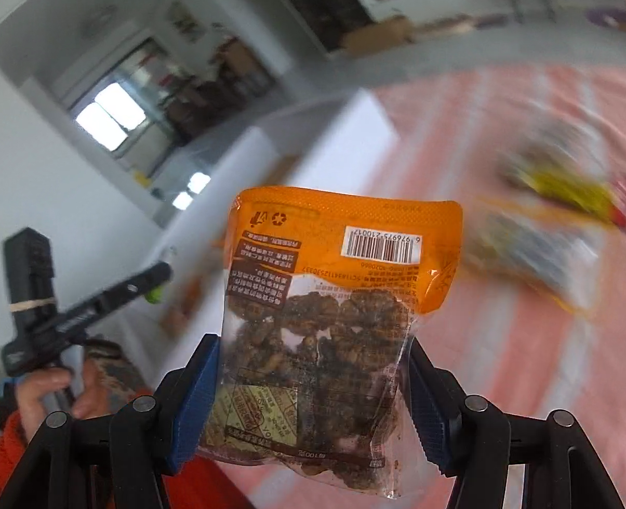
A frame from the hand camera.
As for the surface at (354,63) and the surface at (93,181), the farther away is the surface at (354,63).
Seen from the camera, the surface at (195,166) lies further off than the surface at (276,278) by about 3.3 meters.
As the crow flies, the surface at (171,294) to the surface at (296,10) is 3.5 meters.
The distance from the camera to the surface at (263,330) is 0.1 meters.
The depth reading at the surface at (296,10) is 2.8 meters.
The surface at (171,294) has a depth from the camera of 0.6 meters.
